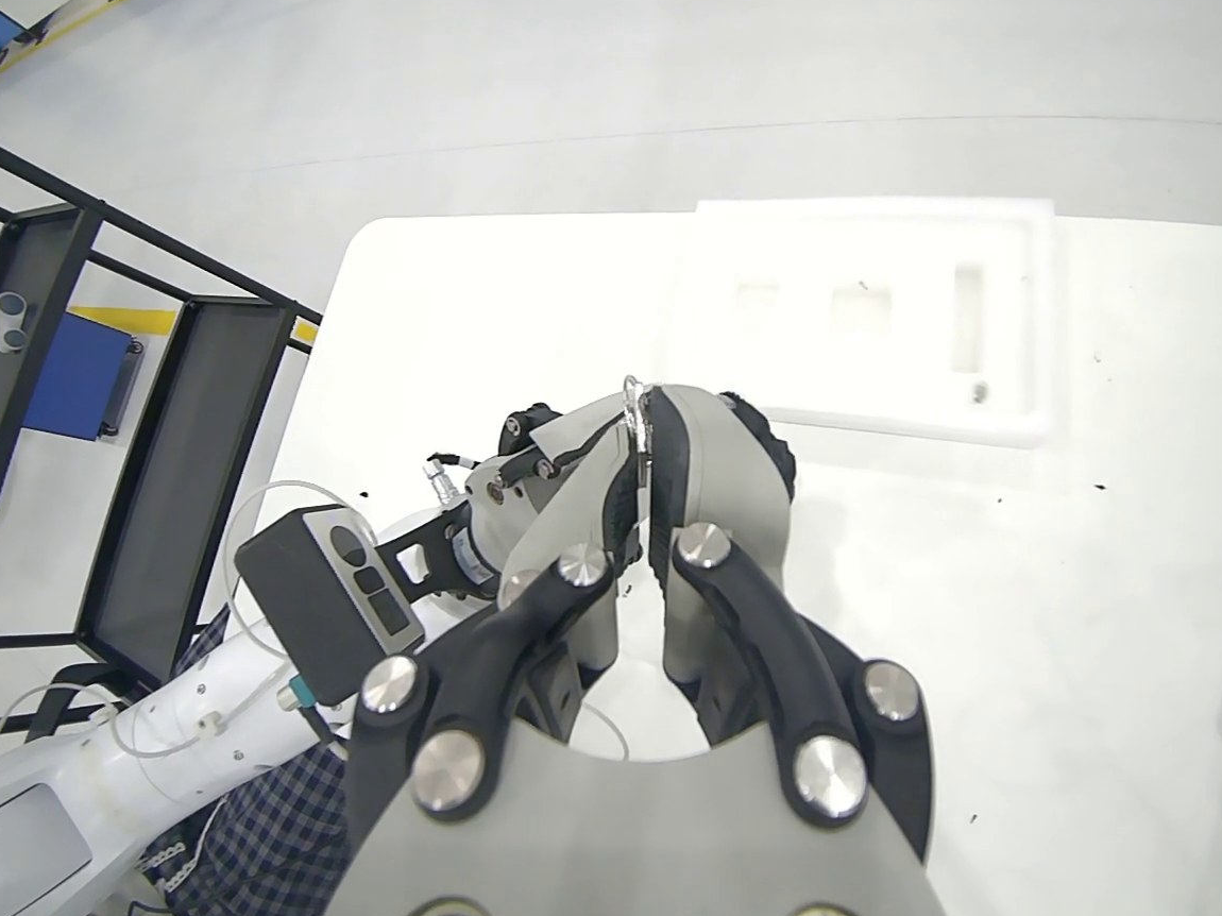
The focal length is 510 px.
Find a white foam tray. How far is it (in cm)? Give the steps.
Position in the image: (1031, 328)
Edge pixels: (674, 311), (1049, 324)
Apparent size = sqrt((1049 - 674)**2 + (324 - 311)**2) = 375 px
Physical size ~ 31.7 cm
Distance from the camera = focal length * physical size / apparent size = 510 * 31.7 / 375 = 43.1 cm
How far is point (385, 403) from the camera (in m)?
0.597
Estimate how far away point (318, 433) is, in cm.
61.4
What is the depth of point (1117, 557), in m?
0.365
